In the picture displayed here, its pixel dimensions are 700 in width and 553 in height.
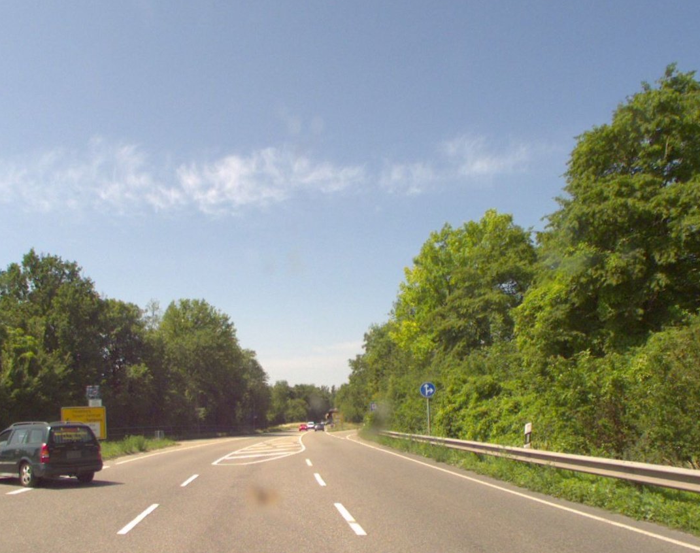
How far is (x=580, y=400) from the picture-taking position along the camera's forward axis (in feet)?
53.2

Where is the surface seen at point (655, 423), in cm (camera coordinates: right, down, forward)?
(617, 307, 1385)

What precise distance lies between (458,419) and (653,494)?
55.5ft

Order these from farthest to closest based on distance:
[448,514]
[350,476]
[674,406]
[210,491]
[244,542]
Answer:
1. [350,476]
2. [674,406]
3. [210,491]
4. [448,514]
5. [244,542]

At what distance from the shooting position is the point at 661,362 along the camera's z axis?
44.8 ft

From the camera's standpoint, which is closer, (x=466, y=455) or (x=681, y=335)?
(x=681, y=335)

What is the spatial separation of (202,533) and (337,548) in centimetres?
188

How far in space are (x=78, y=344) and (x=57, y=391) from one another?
5871mm

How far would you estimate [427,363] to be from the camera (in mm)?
40883

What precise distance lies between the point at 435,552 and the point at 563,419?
1157 centimetres

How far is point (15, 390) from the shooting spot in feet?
122

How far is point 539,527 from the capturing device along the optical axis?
8.50 m

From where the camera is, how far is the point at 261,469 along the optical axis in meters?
17.6

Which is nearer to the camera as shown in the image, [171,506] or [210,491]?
[171,506]

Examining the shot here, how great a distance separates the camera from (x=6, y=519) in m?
8.43

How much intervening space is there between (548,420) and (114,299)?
4793 cm

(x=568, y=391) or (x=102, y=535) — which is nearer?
(x=102, y=535)

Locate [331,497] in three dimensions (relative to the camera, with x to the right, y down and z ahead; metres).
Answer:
(-0.35, 4.01, 11.38)

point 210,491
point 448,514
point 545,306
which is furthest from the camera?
point 545,306

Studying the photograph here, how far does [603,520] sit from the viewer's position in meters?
8.98

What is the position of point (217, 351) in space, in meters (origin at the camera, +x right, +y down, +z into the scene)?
(-14.48, 7.85, 67.35)

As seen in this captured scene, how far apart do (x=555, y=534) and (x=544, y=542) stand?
55cm

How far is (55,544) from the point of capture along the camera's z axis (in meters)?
6.55
